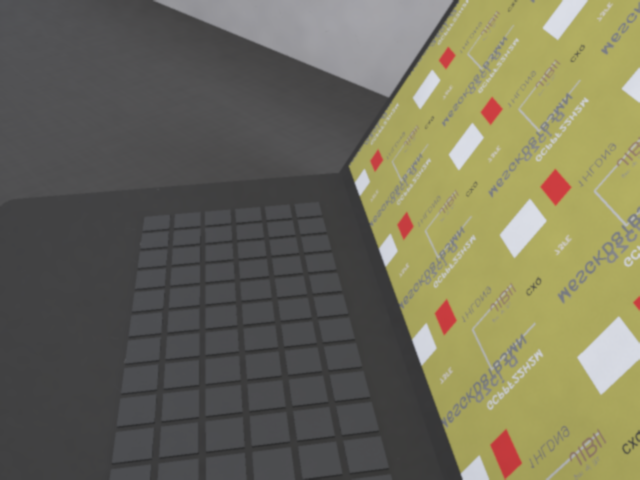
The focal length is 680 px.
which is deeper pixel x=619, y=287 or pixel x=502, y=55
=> pixel x=502, y=55
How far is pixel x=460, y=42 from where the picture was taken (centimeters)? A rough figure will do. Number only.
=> 39
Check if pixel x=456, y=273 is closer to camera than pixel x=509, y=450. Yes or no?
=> No.
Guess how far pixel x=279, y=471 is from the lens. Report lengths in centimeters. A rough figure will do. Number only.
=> 27
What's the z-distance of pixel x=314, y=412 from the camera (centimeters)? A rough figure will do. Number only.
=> 30
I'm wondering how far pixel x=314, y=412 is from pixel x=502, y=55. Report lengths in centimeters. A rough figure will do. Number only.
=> 20
